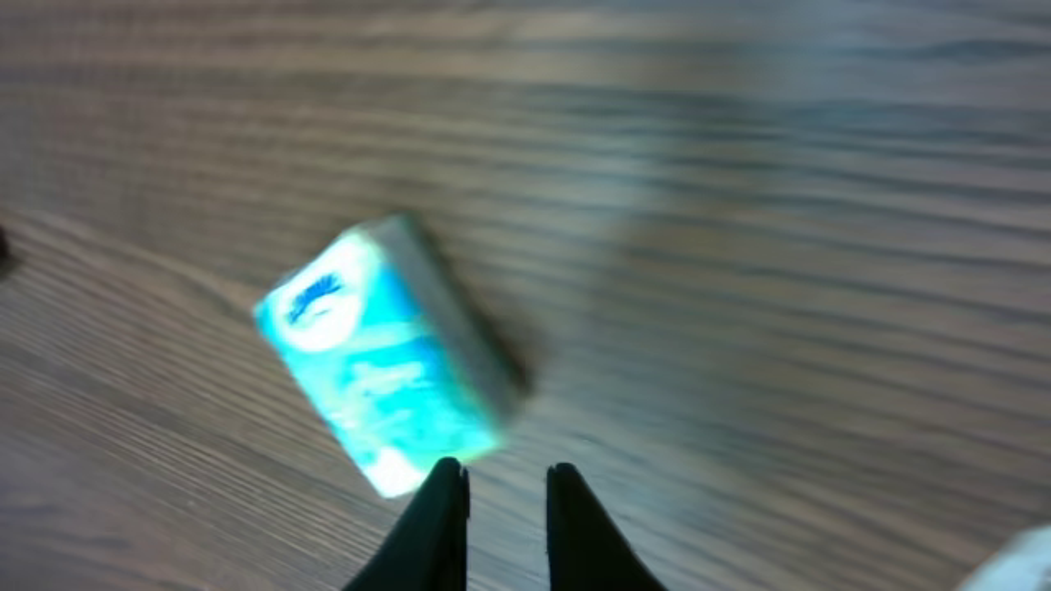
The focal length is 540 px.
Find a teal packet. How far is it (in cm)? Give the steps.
Location: (406, 376)
Opposite edges: (322, 255), (465, 460)
Span in pixels = √((465 - 322)² + (460 - 255)²) = 250 px
Real span ≈ 6.9 cm
Depth = focal length · real span / span in pixels = 540 · 6.9 / 250 = 14.9 cm
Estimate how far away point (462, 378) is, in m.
0.148
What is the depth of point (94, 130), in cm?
19.6
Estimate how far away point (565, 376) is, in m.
0.165
